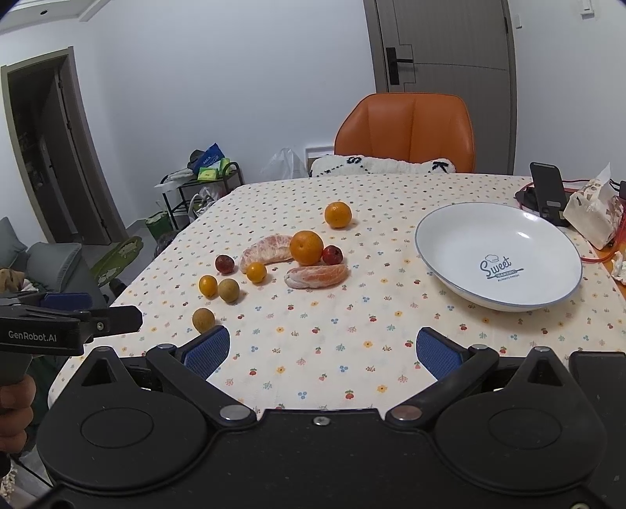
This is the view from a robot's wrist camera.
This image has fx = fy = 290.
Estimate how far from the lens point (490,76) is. 50.1 in
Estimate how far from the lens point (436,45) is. 49.5 in
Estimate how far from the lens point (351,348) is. 9.9 in
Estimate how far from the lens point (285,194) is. 23.1 in
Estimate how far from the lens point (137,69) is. 63.2 in
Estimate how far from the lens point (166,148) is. 78.7 in
